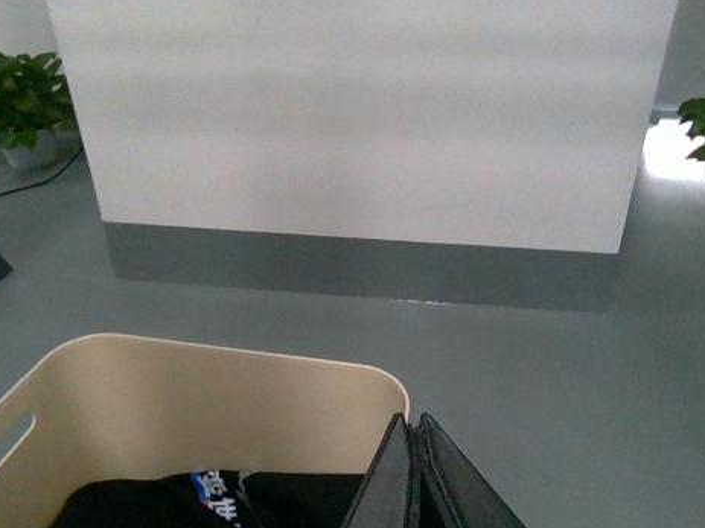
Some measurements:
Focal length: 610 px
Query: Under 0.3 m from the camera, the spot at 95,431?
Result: no
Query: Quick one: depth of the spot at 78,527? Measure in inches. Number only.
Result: 22.5
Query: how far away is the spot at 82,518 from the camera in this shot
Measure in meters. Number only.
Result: 0.580
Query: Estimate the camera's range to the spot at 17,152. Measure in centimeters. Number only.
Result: 153.5
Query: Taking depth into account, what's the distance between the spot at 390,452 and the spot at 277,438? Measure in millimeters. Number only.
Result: 571
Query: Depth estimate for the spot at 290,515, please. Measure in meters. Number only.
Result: 0.593
